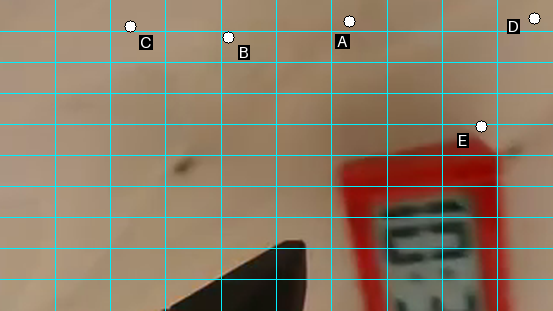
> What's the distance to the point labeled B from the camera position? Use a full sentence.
The point labeled B is at a depth of 12.2 cm.
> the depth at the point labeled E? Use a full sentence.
The image puts the point labeled E at a depth of 12.5 cm.
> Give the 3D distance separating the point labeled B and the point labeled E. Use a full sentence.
Measured point to point, the point labeled B and the point labeled E are 6.0 cm apart.
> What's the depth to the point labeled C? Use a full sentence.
The estimated depth of the point labeled C from the camera is 12.3 cm.
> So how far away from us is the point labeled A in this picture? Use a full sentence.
The estimated depth of the point labeled A from the camera is 12.0 cm.
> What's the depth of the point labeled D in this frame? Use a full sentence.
Along the camera's viewing axis, the point labeled D is 11.7 cm out.
